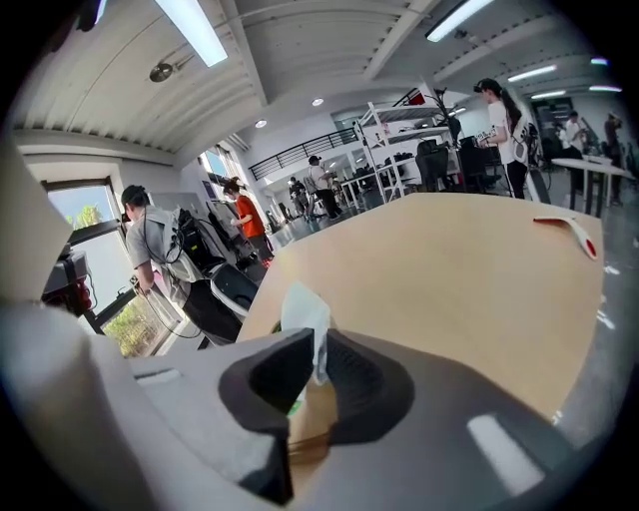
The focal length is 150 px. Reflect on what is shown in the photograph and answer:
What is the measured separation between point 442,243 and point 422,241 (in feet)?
0.191

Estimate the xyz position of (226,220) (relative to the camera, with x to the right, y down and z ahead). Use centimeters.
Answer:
(-184.3, -64.3, 257.3)

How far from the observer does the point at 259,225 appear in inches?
75.16

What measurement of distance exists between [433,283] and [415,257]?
0.340 feet

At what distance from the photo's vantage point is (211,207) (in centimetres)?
237.1

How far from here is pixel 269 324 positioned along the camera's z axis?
32.6 centimetres

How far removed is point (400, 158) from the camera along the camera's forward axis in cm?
198.3

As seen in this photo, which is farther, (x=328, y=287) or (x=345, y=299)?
(x=328, y=287)

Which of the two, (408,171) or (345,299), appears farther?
(408,171)

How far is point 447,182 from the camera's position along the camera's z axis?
155.6cm

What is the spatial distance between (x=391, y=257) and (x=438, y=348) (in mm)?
262

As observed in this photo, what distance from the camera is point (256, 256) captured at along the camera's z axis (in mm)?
3362

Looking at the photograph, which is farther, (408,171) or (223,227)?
(408,171)

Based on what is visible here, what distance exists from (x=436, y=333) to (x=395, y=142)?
3167 millimetres

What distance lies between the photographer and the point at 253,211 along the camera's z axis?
1.856 metres

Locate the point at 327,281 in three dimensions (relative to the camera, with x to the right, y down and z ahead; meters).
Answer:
(0.017, 0.077, 0.400)

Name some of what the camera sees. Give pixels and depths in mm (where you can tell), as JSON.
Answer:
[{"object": "tissue", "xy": [303, 304], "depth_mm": 135}, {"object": "box", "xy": [315, 419]}]

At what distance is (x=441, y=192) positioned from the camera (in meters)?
1.600
